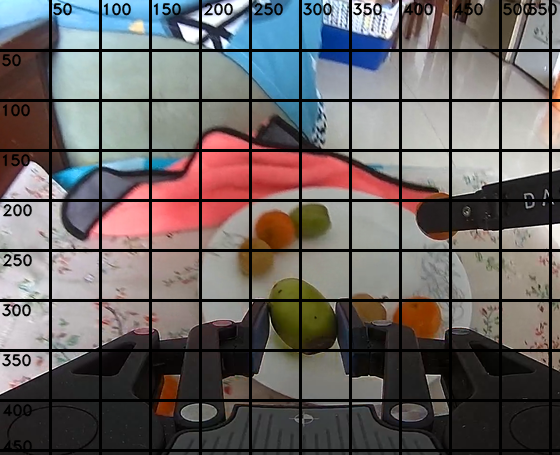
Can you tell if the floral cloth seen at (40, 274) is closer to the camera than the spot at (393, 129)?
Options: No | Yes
Yes
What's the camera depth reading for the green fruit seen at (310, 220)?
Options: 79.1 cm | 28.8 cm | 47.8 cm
28.8 cm
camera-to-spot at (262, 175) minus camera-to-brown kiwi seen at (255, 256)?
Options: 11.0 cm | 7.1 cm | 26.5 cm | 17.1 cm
7.1 cm
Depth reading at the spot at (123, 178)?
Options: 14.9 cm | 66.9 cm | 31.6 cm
31.6 cm
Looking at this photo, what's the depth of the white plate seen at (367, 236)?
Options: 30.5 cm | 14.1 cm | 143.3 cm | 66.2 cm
30.5 cm
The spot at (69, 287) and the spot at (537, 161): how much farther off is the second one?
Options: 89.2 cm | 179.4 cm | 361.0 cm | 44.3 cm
89.2 cm
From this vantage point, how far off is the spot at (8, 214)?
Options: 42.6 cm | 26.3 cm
26.3 cm
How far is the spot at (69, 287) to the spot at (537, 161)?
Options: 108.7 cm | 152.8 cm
152.8 cm
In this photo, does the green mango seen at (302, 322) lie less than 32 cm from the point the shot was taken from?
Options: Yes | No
Yes
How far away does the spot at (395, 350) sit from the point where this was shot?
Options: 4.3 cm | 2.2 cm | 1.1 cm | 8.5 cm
8.5 cm
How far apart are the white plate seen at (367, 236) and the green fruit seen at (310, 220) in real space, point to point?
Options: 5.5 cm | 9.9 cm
5.5 cm
